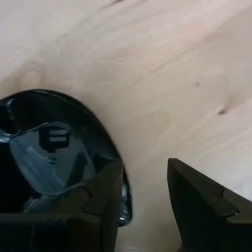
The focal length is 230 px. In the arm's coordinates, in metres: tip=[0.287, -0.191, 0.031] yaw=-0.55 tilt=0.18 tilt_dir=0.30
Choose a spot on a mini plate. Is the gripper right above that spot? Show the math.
Mini plate: pixel (24, 164)
Spot straight below the gripper: (125, 145)
Error right in the image ≈ -0.060 m
Error up in the image ≈ -0.006 m
Image right, in the arm's axes = (cos(yaw), sin(yaw)) = (cos(-0.55), sin(-0.55)) = (0.853, -0.523)
Image up, in the arm's axes = (-sin(yaw), cos(yaw)) = (0.523, 0.853)
Move = error right × image right + error up × image up = -0.060 × (0.853, -0.523) + (-0.006) × (0.523, 0.853) = (-0.054, 0.026) m
Target = tip + move = (0.287, -0.191) + (-0.054, 0.026) = (0.233, -0.165) m
Distance to move = √((-0.054)² + 0.026²) = 0.060 m
Lined up (within 0.02 m)? 0.060 ≥ 0.02, so no
